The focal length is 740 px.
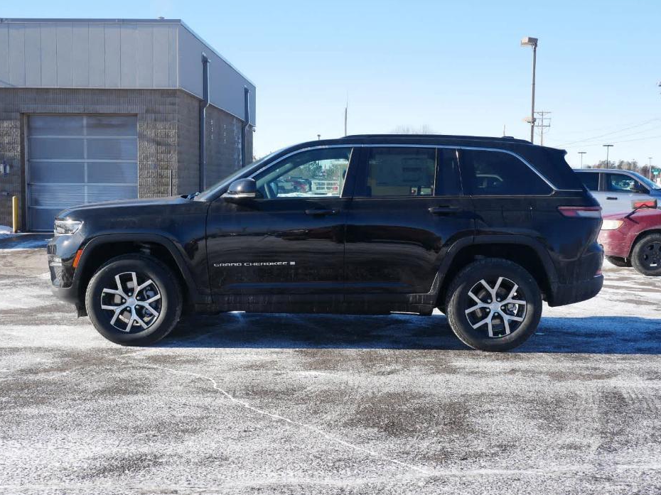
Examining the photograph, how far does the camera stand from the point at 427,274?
6727 mm

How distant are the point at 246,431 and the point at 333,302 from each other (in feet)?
7.61

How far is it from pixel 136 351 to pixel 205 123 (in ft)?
66.8

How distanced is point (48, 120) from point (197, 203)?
57.0 ft

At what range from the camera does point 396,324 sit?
26.9ft

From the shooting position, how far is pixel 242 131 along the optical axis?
35.3 metres

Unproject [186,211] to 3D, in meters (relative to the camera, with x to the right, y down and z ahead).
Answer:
(-1.31, -0.33, 6.70)

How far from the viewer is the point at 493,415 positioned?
491 cm

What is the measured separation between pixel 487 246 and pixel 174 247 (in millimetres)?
2898

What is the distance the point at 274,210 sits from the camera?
6.69m

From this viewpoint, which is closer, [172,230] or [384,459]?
[384,459]

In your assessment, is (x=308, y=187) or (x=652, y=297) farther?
(x=652, y=297)

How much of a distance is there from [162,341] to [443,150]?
326cm

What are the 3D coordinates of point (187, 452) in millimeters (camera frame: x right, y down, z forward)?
(-813, 1166, 4166)

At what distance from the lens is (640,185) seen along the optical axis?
18689 mm

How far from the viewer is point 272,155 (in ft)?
22.6

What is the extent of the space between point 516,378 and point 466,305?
102 centimetres

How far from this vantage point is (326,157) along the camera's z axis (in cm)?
683

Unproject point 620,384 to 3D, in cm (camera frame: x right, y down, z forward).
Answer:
(226, 107, 572)

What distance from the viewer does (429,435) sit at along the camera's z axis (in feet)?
14.7

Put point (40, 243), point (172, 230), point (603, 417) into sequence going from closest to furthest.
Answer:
point (603, 417) < point (172, 230) < point (40, 243)

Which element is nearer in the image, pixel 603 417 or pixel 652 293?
pixel 603 417

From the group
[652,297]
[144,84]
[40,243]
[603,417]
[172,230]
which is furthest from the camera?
[144,84]
